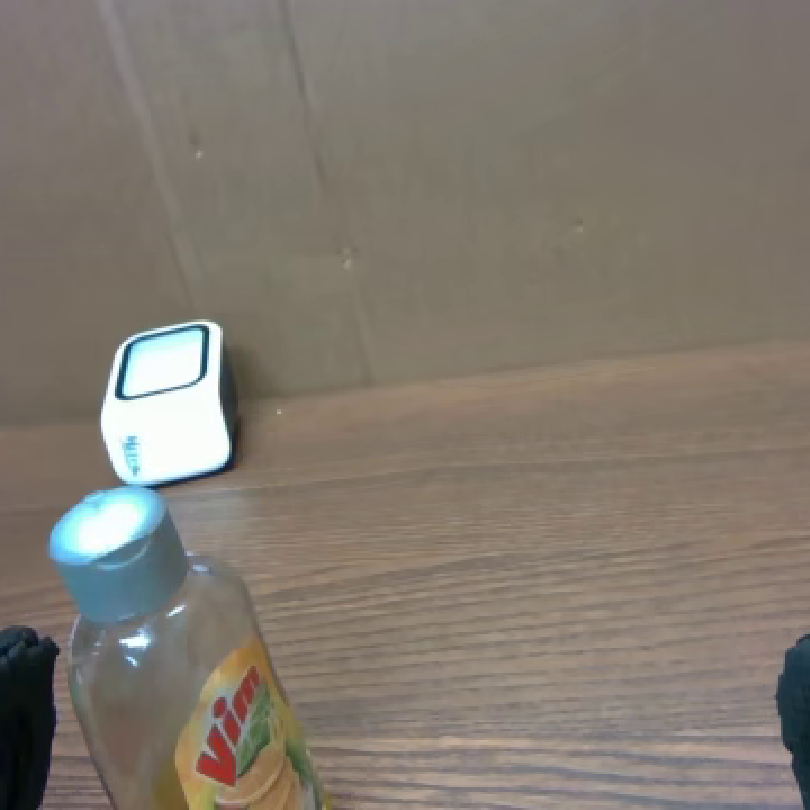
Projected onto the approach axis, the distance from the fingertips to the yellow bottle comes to 79 mm.
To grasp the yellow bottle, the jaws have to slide left.
